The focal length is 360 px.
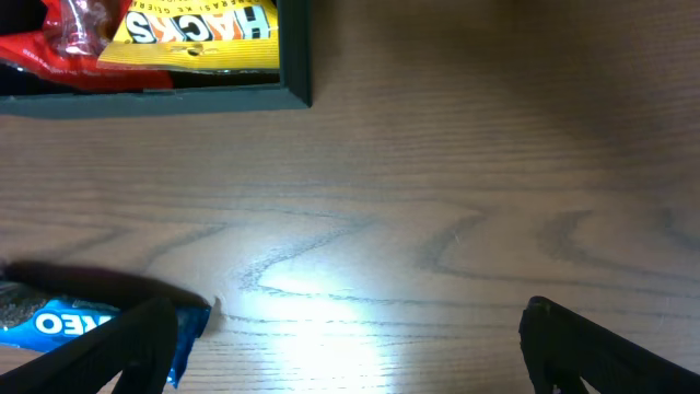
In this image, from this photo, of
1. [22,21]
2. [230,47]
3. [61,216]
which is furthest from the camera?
[61,216]

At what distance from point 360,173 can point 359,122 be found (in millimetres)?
38

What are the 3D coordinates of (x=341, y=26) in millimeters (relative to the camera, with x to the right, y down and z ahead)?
(-4, -122, 256)

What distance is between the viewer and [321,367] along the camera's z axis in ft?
0.934

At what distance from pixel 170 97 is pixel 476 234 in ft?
0.734

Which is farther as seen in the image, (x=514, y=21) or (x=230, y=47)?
(x=514, y=21)

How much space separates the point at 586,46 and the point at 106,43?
0.321 metres

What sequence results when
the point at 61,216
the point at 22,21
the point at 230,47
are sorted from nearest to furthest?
the point at 230,47 < the point at 22,21 < the point at 61,216

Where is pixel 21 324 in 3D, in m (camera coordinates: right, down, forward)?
(-0.230, 0.091, 0.248)

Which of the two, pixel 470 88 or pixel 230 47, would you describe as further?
pixel 470 88

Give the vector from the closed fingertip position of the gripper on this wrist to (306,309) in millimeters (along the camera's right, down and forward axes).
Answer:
(-31, 55, 185)

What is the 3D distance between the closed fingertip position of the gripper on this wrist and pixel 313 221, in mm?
180

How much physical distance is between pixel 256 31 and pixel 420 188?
0.502ft

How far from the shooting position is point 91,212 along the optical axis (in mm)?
280

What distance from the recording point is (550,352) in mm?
83

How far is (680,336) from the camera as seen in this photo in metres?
0.267

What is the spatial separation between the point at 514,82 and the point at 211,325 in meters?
0.297

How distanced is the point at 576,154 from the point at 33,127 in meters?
0.414

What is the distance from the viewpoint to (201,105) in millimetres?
232

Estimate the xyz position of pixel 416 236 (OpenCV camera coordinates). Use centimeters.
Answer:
(5.3, 3.1, 26.9)

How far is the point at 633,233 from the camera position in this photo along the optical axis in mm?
261

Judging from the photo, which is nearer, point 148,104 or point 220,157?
point 148,104

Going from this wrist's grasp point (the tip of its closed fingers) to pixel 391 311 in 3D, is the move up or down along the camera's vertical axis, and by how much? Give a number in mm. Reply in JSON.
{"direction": "down", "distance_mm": 56}

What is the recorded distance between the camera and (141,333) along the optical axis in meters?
0.080

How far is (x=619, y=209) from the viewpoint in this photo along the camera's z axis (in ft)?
0.852

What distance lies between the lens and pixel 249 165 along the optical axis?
10.62 inches

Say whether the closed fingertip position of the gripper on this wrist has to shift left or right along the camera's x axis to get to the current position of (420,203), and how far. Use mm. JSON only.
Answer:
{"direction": "right", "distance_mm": 55}
